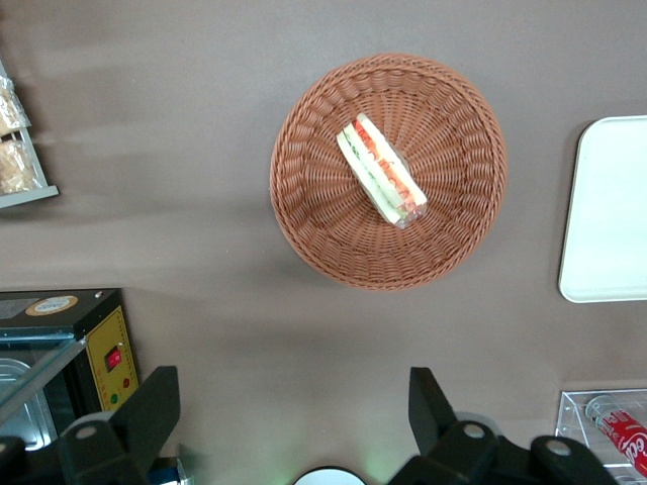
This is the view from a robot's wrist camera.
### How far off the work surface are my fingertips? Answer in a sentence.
I'd estimate 405 mm.

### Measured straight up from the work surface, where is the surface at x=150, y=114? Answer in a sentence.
Its height is 0 mm.

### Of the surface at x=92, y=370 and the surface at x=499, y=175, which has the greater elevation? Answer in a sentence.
The surface at x=92, y=370 is higher.

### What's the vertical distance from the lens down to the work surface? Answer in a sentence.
It's 545 mm up.

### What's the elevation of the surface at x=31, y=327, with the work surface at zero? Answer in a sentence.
Its height is 126 mm.

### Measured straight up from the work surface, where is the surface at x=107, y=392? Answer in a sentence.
Its height is 99 mm.

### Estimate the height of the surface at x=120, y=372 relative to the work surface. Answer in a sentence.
It's 61 mm up.

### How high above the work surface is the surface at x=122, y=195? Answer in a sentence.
It's 0 mm up.

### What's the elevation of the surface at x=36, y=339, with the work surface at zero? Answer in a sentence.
Its height is 129 mm.

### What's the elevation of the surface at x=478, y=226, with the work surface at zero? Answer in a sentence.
Its height is 51 mm.

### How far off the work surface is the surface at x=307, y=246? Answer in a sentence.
Its height is 46 mm.

